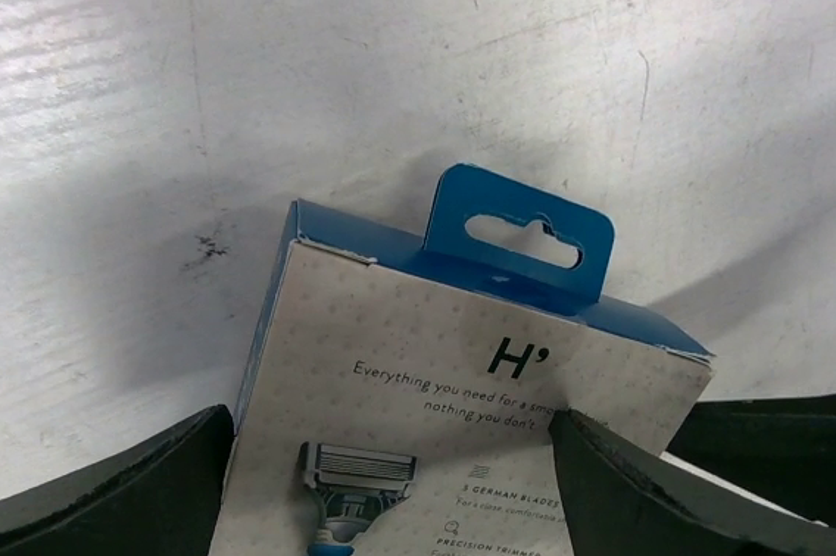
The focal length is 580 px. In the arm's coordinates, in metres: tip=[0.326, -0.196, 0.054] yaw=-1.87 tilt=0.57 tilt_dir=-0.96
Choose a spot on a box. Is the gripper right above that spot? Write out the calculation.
Box: pixel (439, 346)
Spot straight below the gripper: (398, 418)
Error right in the picture ≈ 0.006 m
Error up in the picture ≈ 0.024 m
Picture right, in the arm's axes = (cos(yaw), sin(yaw)) = (cos(-1.87), sin(-1.87)) = (-0.295, -0.956)
Picture up, in the arm's axes = (-sin(yaw), cos(yaw)) = (0.956, -0.295)
Move = error right × picture right + error up × picture up = 0.006 × (-0.295, -0.956) + 0.024 × (0.956, -0.295) = (0.021, -0.013) m
Target = tip + move = (0.326, -0.196) + (0.021, -0.013) = (0.347, -0.209) m
Length of the move = √(0.021² + (-0.013)²) = 0.025 m
Lined up (within 0.02 m)? 0.025 ≥ 0.02, so no
